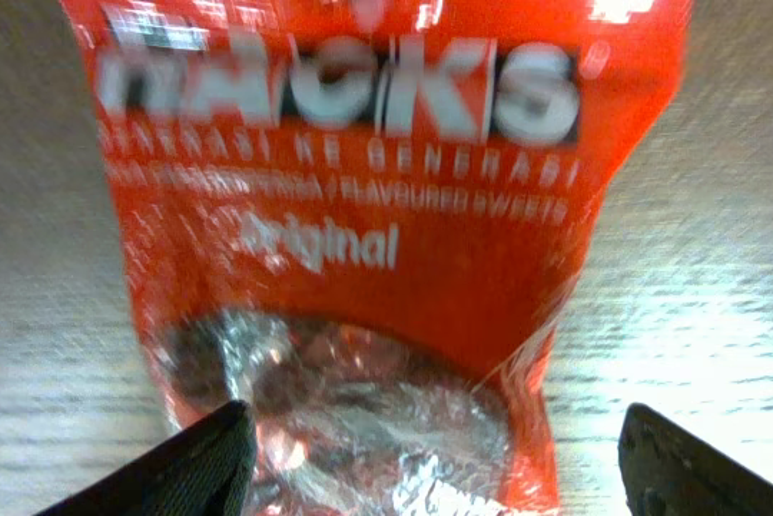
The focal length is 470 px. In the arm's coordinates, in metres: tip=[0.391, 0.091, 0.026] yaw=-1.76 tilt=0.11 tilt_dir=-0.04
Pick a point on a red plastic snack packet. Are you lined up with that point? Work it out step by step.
Red plastic snack packet: at (368, 148)
Spot straight below the gripper: (435, 389)
Offset right in the picture ≈ -0.014 m
Offset up in the picture ≈ 0.054 m
Picture right, in the arm's axes = (cos(yaw), sin(yaw)) = (cos(-1.76), sin(-1.76)) = (-0.188, -0.982)
Picture up, in the arm's axes = (-sin(yaw), cos(yaw)) = (0.982, -0.188)
Move = offset right * picture right + offset up * picture up = -0.014 * (-0.188, -0.982) + 0.054 * (0.982, -0.188) = (0.056, 0.004) m
Goal = tip + move = (0.391, 0.091) + (0.056, 0.004) = (0.447, 0.095) m
Distance to move = sqrt(0.056^2 + 0.004^2) = 0.056 m
Lined up (within 0.02 m)? 0.056 >= 0.02, so no
